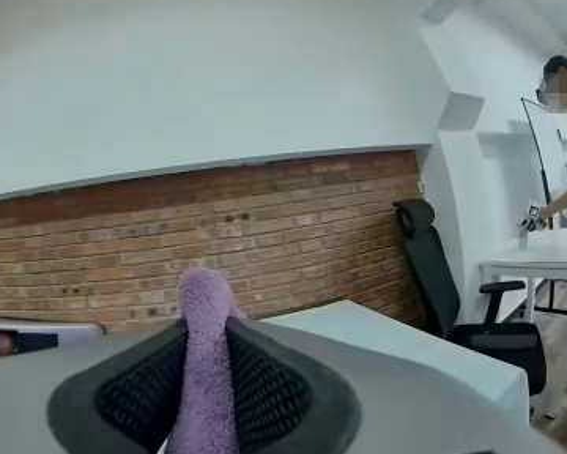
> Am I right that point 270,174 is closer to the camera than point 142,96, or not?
No.
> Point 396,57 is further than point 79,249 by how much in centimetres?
Around 41.2 centimetres.
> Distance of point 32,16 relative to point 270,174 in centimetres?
Around 167.4 centimetres.
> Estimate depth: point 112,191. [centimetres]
Around 84.6 centimetres.
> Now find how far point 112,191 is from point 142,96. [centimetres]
Around 44.1 centimetres.
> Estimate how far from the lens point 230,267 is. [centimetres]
Around 101.5 centimetres.
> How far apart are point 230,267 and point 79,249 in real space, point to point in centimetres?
Around 69.2 centimetres.
